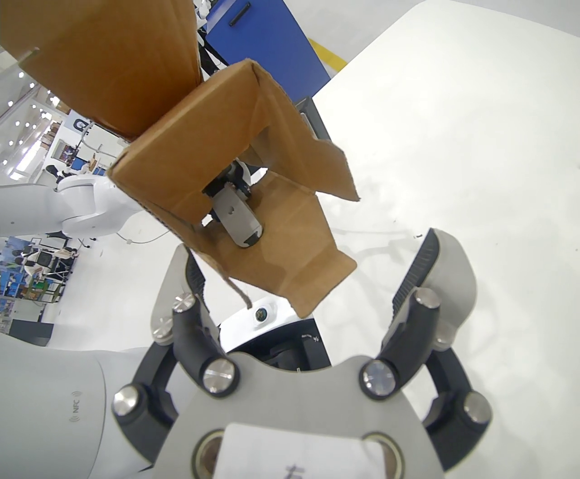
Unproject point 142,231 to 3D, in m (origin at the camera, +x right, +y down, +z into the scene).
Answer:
(-2.156, 0.009, 2.813)

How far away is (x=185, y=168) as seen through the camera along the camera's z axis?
0.097 m

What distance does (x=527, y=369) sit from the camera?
215 millimetres

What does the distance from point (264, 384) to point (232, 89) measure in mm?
107

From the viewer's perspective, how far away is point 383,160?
39.9 cm

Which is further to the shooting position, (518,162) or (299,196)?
(518,162)

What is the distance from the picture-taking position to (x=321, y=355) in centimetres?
72.2

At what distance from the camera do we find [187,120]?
0.087 metres

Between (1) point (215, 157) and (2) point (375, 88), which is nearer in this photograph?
(1) point (215, 157)

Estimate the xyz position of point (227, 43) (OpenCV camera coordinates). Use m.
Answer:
(-0.391, -0.986, 1.078)

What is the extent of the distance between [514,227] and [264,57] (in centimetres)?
144.3

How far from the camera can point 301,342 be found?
78.1 cm

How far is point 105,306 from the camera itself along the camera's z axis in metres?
2.561

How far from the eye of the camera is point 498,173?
294 millimetres

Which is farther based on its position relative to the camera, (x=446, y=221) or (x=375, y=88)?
(x=375, y=88)

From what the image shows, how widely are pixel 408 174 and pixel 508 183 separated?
0.129 metres

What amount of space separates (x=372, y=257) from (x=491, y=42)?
44.2 cm

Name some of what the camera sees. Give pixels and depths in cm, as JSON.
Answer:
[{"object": "carton", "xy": [235, 149], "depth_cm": 10.8}]
